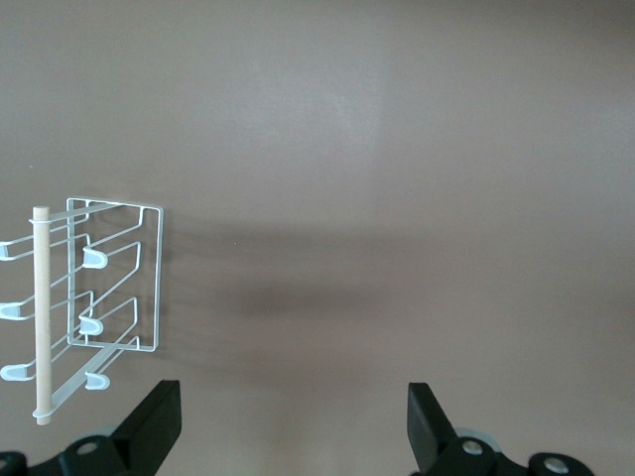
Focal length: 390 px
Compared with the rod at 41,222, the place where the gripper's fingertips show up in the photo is lower.
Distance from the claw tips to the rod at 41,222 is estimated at 35.5 cm.
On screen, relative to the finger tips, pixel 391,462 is lower.
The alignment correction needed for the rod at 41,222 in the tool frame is 27.0 cm left and 6.3 cm up.
